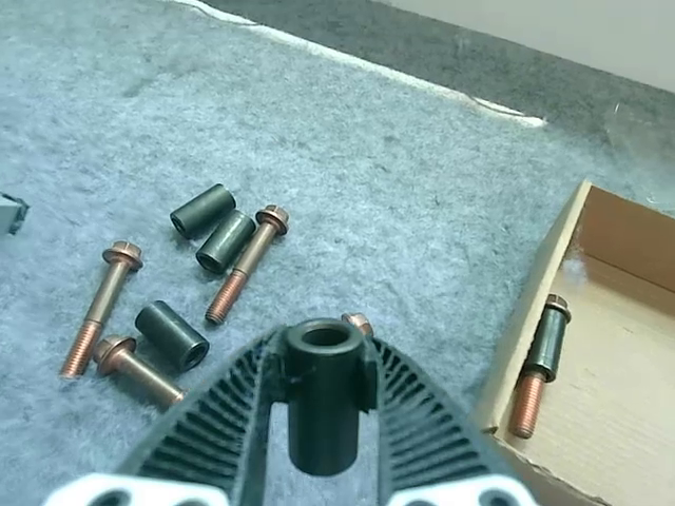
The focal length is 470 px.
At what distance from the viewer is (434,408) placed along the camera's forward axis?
94mm

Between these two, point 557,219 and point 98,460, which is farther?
point 557,219

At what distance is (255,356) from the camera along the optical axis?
0.355 feet

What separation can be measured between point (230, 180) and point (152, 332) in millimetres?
116

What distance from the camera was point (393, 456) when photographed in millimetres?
82

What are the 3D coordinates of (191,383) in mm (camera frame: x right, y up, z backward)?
(-75, -61, -226)

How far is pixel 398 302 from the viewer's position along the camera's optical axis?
26.0 cm

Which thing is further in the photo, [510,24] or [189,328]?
[510,24]

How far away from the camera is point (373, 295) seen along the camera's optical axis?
0.261 meters

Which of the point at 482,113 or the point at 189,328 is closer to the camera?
the point at 189,328

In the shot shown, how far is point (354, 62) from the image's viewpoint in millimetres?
392

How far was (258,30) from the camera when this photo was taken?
16.12 inches

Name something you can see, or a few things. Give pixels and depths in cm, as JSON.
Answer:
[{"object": "sleeve", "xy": [319, 421], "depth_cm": 10.9}]

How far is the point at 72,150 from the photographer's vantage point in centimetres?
31.0

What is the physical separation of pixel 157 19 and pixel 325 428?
41.3 centimetres

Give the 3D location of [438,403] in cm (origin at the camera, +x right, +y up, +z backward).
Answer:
(1.8, -3.0, -9.6)

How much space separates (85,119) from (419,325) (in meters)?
0.264

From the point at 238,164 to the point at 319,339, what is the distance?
0.220m
